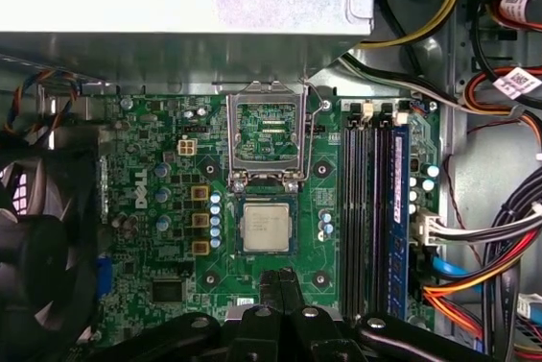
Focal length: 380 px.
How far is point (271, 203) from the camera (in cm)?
25.2
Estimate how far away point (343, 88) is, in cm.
26.4
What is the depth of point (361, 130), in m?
0.254
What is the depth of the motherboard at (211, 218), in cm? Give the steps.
Real span ≈ 19.9 cm
Edge pixels: (103, 221), (408, 215)
Span in pixels = √((408 - 103)² + (221 - 215)²) = 305 px
Distance from the camera = focal length · real span / span in pixels = 380 · 19.9 / 305 = 24.8 cm
